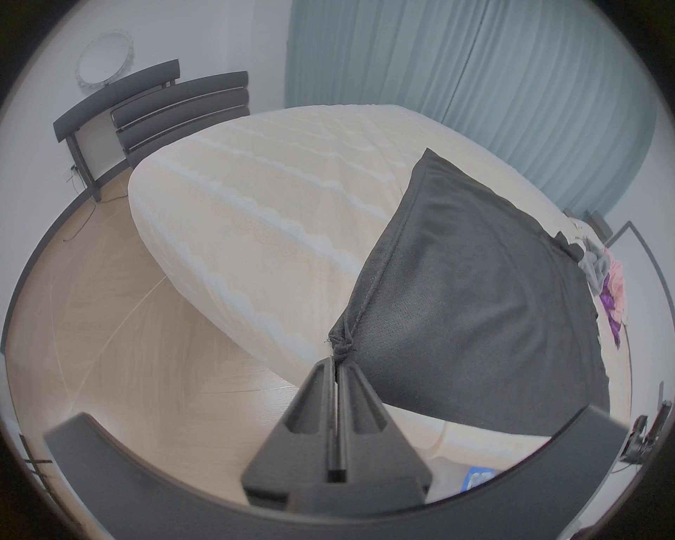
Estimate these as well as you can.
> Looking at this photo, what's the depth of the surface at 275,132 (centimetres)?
28.7 cm.
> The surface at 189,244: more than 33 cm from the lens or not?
No
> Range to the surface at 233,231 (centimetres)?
Approximately 14.8 cm.
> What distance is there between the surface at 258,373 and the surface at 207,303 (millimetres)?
They're about 379 mm apart.
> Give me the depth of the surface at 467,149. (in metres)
The camera is 0.561 m from the surface at 467,149.
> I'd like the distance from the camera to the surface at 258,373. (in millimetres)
About 441 mm.
